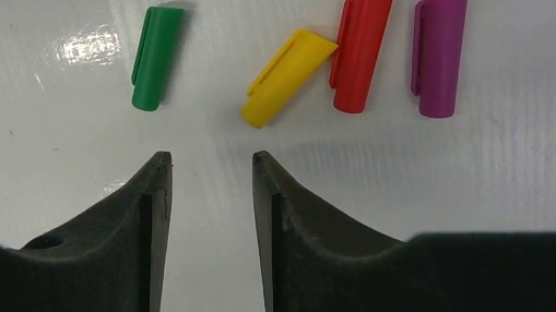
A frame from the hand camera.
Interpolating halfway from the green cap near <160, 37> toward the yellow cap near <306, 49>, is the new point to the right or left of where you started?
right
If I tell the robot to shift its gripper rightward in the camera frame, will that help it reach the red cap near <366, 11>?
yes
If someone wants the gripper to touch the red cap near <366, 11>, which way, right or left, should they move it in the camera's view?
right
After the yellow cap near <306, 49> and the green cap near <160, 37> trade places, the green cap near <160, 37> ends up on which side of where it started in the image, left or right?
right
